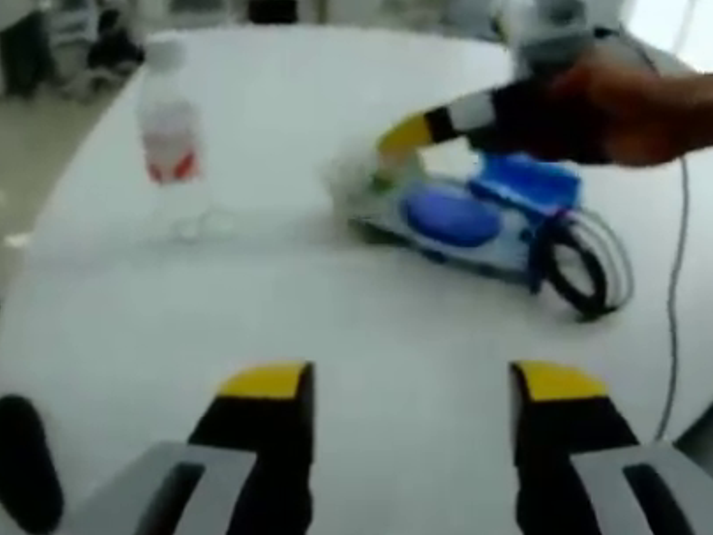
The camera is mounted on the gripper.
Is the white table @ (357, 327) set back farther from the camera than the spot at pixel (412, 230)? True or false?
false
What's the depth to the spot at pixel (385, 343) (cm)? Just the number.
27.3
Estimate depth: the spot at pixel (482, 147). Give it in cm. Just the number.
26.6
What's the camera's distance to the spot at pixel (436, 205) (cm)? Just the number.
37.2
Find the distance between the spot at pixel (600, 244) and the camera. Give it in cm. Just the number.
37.3
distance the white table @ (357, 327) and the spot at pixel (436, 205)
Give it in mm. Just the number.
162
